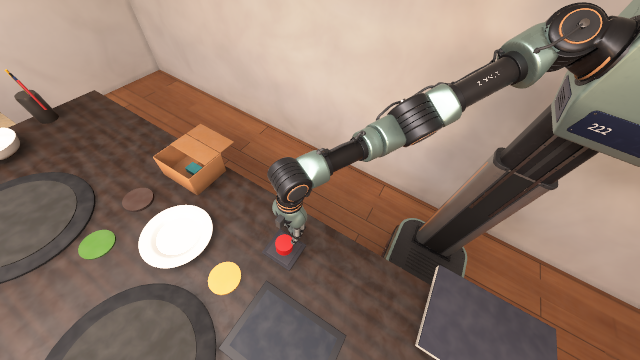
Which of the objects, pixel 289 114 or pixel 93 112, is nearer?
pixel 93 112

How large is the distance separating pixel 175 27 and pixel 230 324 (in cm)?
241.5

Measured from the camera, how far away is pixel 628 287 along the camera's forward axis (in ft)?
4.990

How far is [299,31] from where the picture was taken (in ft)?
4.927

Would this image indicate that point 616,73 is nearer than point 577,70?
Yes

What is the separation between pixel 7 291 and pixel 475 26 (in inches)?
73.87

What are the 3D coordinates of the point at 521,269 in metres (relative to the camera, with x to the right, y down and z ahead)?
(1.400, 0.622, 1.668)

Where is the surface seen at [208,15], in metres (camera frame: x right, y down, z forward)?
(-0.830, -1.224, 1.786)

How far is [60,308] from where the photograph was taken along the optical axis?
2.128 feet

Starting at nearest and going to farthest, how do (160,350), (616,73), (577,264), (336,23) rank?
(616,73) < (160,350) < (336,23) < (577,264)

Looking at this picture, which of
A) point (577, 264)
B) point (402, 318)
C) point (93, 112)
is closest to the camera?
point (402, 318)

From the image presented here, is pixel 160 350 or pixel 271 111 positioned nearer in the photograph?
pixel 160 350

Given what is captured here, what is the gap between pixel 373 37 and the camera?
130.5 centimetres

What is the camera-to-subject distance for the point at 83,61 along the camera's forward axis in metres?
2.057

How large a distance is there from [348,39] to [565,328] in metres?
2.176

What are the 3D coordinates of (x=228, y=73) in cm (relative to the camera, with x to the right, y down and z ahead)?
(-80.2, -93.3, 210.4)

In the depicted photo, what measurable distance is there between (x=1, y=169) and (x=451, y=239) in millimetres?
1924

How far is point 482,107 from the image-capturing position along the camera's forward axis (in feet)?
4.139

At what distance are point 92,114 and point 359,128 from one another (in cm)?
149.1

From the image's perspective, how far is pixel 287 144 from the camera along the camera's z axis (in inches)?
84.87

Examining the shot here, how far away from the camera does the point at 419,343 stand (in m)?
0.663

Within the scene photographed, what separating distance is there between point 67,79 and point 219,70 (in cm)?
124.3

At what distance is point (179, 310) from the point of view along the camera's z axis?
65.8 centimetres
